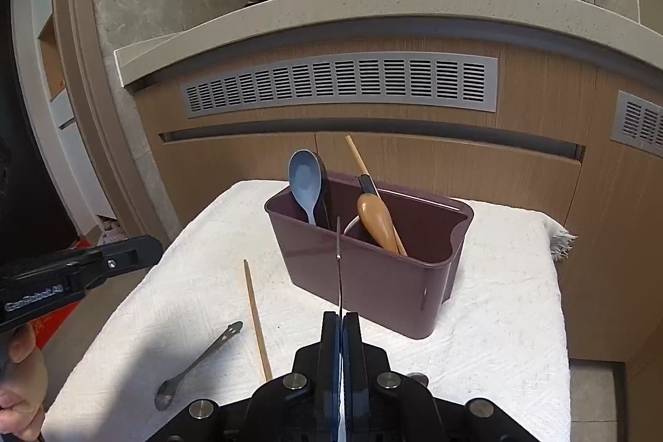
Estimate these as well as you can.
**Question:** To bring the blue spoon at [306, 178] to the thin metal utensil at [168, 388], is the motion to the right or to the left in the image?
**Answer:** left

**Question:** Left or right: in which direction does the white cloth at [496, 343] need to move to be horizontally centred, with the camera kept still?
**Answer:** left

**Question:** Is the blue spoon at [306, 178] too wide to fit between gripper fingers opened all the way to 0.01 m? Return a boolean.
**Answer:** True

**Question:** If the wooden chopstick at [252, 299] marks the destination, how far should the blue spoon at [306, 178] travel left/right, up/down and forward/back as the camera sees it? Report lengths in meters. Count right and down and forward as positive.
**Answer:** -0.067, +0.134, +0.024

